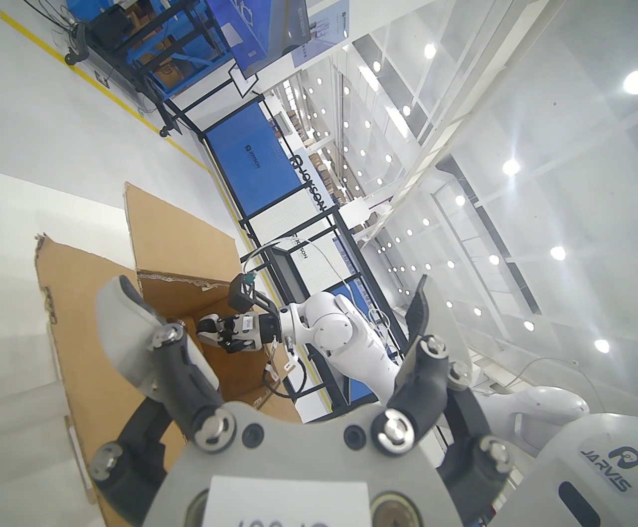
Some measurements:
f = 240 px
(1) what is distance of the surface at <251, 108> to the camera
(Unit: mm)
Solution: 3364 mm
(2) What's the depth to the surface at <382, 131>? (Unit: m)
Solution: 4.981 m
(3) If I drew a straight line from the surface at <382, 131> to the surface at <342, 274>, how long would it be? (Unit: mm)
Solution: 3664 mm
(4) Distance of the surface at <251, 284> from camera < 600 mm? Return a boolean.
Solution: true
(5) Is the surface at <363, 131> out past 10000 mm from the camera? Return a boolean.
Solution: false
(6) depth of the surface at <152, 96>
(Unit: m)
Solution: 2.224 m
